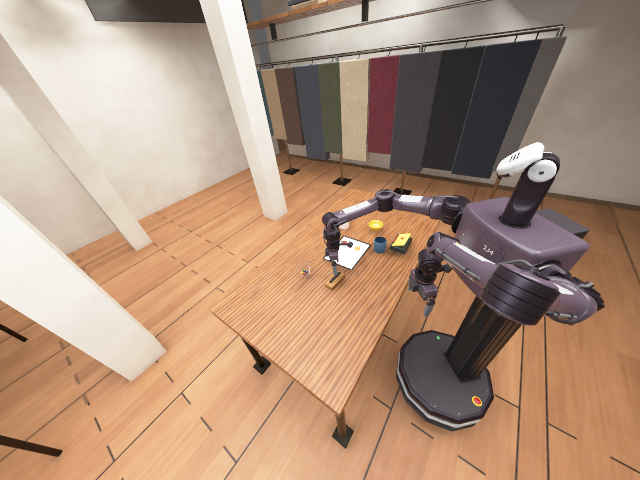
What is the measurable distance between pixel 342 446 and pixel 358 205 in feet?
4.701

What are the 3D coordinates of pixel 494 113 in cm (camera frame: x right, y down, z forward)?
(179.2, -129.9, 232.4)

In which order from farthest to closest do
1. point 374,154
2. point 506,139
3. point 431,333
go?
point 374,154, point 506,139, point 431,333

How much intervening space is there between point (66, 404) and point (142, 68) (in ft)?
13.472

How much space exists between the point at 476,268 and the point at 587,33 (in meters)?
3.654

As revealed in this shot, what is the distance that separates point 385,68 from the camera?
265.3 centimetres

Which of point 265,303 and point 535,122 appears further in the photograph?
point 535,122

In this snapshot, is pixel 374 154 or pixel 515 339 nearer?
pixel 515 339

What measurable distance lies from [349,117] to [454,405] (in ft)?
10.938

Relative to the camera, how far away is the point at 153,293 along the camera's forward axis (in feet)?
8.136

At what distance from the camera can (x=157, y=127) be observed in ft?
11.941

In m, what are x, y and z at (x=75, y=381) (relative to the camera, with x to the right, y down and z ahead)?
(-1.965, 1.137, 1.818)

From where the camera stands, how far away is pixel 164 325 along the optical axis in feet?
7.040

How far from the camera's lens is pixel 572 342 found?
167.8 cm

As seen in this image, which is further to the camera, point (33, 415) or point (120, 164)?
point (120, 164)

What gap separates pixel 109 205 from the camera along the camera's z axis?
2750 millimetres

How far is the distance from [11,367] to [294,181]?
3.977m

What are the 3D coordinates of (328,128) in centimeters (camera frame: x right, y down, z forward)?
(13.2, -173.5, 352.1)

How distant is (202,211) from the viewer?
3833mm

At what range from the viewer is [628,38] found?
2171 millimetres

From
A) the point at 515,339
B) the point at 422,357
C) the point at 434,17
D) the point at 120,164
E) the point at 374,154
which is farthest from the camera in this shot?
the point at 374,154

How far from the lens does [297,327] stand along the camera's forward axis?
44.02 inches

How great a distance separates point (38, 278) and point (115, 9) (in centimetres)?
375.0
